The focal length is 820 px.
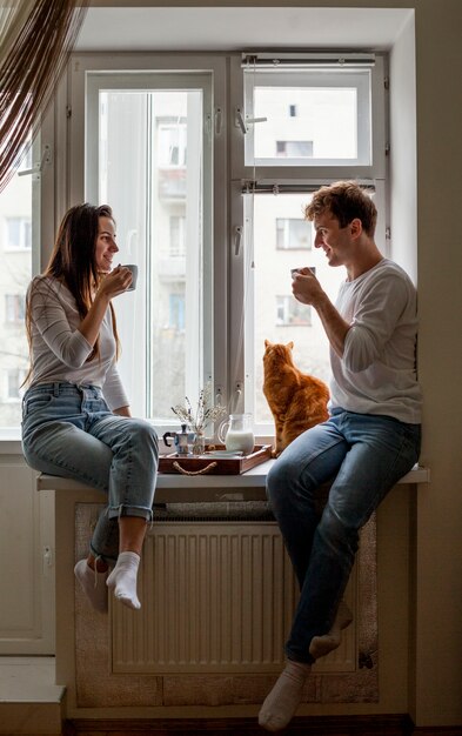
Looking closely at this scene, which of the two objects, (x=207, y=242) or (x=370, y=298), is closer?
(x=370, y=298)

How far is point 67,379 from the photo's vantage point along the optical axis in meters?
2.27

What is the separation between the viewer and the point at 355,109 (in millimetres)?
2590

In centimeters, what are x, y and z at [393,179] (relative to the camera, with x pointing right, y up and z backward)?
(50, 58, -252)

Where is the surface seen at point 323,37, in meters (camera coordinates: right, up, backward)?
(0.28, 1.00, -2.46)

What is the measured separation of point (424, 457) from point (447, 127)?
918 mm

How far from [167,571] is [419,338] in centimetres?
95

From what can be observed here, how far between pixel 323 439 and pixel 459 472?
0.40m

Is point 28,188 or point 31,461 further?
point 28,188

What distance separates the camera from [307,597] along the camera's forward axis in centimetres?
202

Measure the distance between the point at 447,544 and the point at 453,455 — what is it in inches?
9.8

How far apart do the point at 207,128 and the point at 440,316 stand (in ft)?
3.08

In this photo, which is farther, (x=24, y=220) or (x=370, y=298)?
(x=24, y=220)

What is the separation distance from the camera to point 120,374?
2.61 metres

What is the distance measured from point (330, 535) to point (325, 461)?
0.21 metres

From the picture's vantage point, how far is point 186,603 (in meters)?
2.27

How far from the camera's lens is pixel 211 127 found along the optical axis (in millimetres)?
2555

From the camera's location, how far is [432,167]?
2266 mm

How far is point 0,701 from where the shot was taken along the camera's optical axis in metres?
2.22

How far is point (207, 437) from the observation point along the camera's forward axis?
2.57m

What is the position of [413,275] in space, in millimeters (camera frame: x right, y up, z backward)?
(515, 261, -2311)
